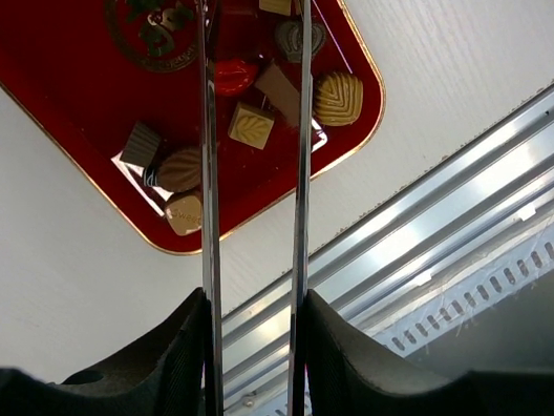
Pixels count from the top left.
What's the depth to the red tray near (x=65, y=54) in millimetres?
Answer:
approximately 221mm
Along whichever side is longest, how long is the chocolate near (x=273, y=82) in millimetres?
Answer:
approximately 29mm
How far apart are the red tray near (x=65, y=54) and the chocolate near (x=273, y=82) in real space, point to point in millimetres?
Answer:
approximately 114mm
